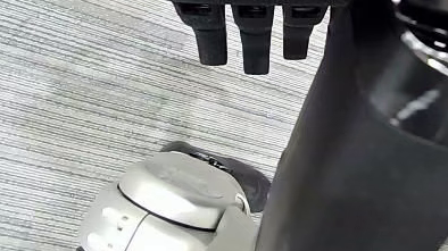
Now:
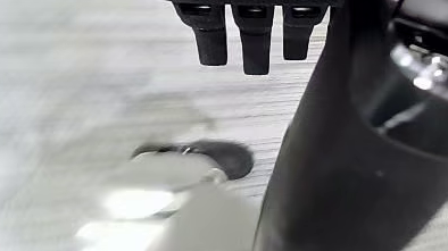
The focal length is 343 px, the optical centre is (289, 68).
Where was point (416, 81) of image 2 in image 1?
moved
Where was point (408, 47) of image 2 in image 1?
moved
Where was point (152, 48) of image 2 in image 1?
hidden
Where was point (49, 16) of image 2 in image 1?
out of view
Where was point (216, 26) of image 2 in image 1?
on the gripper
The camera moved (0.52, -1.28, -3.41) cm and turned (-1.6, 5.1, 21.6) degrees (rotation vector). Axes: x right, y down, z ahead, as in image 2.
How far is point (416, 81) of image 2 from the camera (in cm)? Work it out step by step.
In image 1: it moved, so can't triangulate
Estimated depth ≈ 6.5 cm
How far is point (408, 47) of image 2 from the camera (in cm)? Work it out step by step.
In image 1: it moved, so can't triangulate
Estimated depth ≈ 6.7 cm
